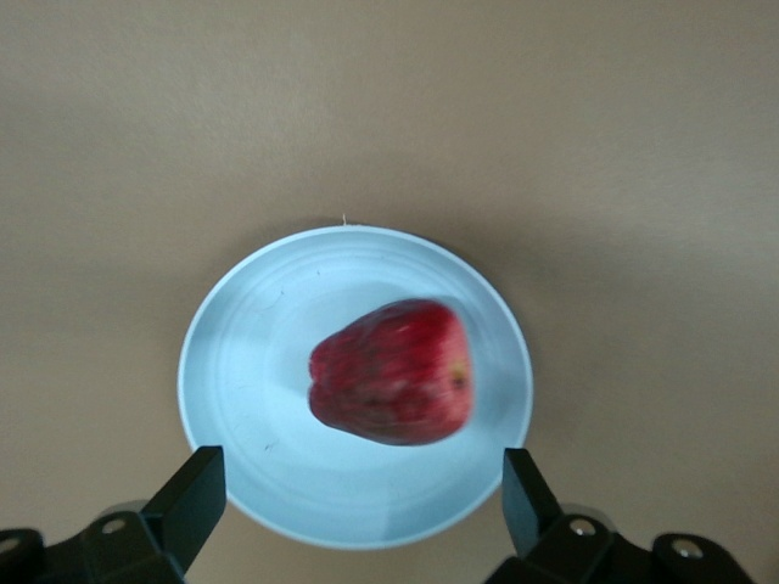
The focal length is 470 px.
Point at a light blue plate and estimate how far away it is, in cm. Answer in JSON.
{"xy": [329, 487], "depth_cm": 29.6}
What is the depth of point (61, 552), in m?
0.103
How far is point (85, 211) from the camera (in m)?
0.260
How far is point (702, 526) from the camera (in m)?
0.320
